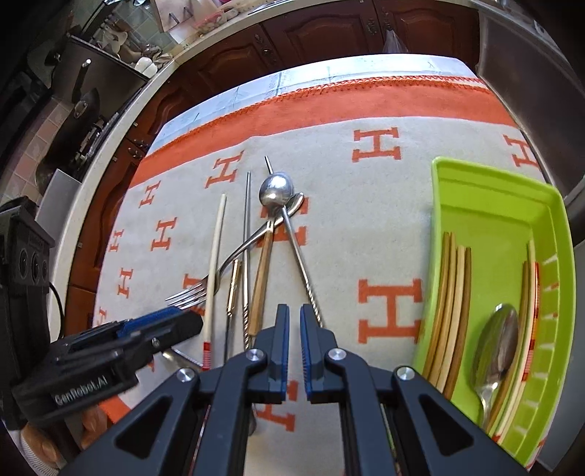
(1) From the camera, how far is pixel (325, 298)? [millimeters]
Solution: 155
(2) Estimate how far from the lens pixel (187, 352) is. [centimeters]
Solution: 18.4
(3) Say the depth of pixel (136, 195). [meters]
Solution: 0.335
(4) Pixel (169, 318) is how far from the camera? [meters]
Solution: 0.122
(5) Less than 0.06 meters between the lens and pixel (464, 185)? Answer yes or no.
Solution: No
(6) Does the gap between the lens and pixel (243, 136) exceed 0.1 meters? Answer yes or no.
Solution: Yes
